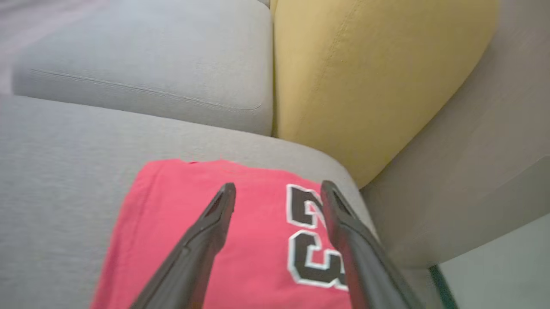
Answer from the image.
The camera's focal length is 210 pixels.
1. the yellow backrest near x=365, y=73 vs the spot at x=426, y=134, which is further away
Probably the spot at x=426, y=134.
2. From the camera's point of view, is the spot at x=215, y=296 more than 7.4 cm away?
Yes
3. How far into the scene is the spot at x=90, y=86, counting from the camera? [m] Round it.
The depth is 0.40 m.
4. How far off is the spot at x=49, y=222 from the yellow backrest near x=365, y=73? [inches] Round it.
Roughly 18 in.
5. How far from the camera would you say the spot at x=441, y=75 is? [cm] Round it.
Maybe 36 cm.
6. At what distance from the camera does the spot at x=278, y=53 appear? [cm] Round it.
The spot at x=278, y=53 sits about 74 cm away.
